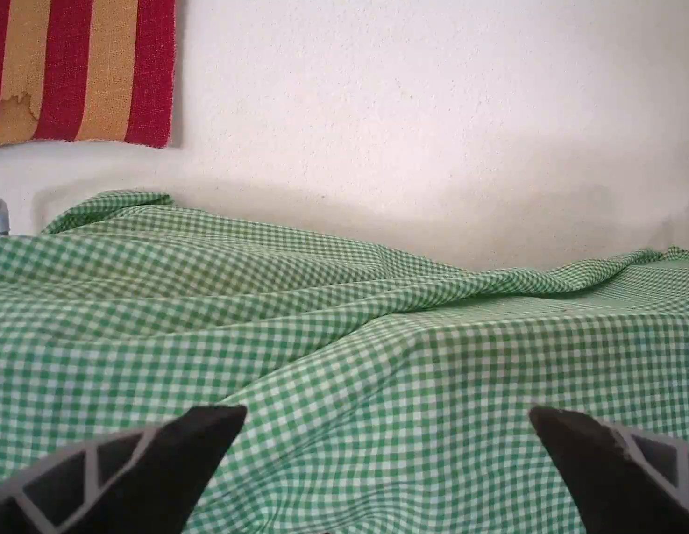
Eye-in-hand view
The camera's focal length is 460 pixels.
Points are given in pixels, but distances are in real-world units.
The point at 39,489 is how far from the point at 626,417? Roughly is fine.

232 millimeters.

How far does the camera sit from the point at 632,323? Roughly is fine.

206 millimeters.

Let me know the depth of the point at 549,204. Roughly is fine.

562 millimeters.

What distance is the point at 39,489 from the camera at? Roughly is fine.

66 millimeters.

